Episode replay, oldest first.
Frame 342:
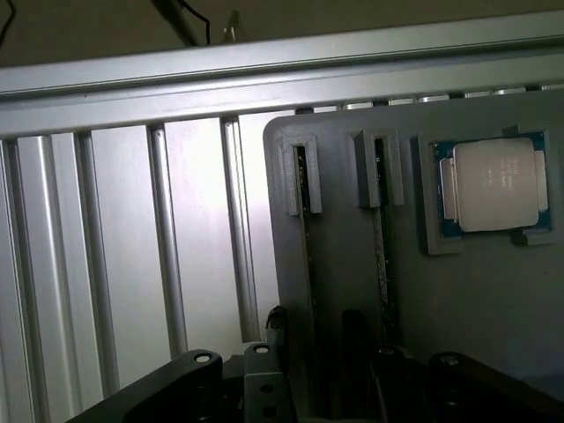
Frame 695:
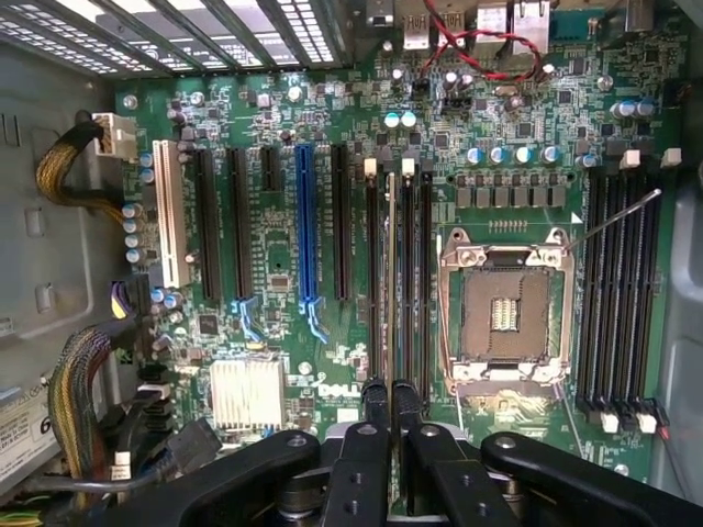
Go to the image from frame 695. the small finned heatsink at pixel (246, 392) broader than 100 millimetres no
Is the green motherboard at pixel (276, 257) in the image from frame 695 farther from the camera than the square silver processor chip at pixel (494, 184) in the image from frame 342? yes
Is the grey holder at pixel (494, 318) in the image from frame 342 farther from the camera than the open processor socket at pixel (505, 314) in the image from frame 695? no
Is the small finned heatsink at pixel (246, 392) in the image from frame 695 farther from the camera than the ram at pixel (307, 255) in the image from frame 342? yes
